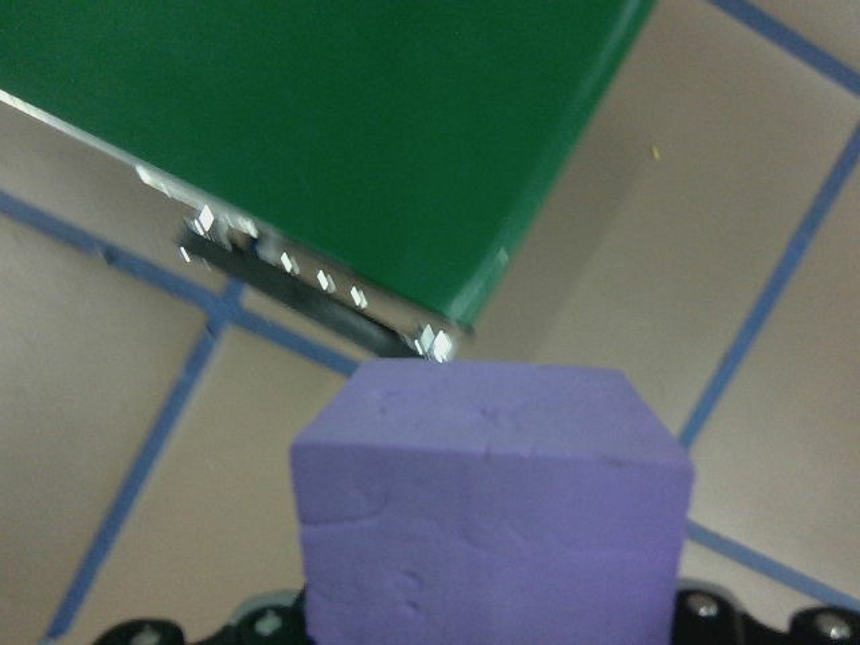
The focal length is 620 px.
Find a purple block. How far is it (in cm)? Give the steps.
Pixel: (488, 503)
Endpoints: (297, 502), (687, 502)
Size in pixels = 687 - 297 = 390 px
Actual size ≈ 5.9 cm
Distance = focal length · actual size / size in pixels = 620 · 5.9 / 390 = 9.4 cm
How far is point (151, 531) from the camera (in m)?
0.306
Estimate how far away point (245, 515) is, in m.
0.310
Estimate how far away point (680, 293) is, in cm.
31.3
